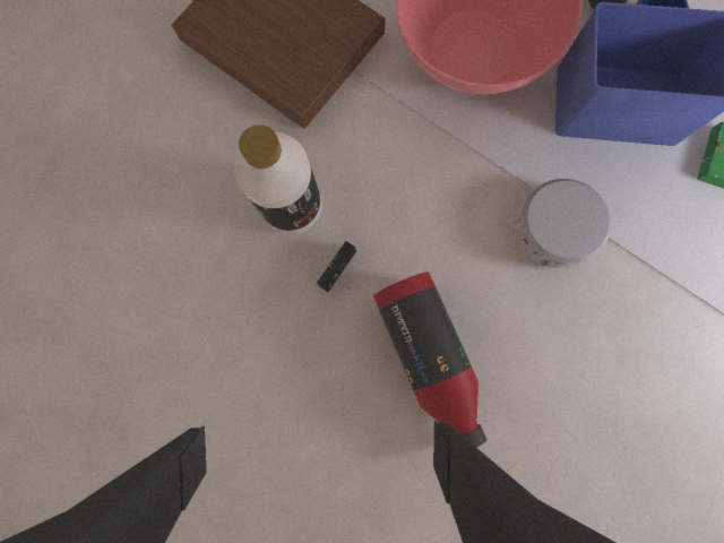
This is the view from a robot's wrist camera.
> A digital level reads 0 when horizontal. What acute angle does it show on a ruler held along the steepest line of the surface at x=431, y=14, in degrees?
~49°
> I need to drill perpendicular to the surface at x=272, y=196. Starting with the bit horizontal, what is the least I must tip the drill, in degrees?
~31°
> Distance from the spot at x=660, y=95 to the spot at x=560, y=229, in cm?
~14.0 cm
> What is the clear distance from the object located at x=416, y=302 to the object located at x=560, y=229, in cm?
~10.0 cm
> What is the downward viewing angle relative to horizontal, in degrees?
~80°
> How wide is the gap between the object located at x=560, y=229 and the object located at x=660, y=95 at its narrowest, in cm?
~6.0 cm
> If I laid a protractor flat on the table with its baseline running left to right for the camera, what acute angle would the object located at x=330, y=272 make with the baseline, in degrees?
~56°
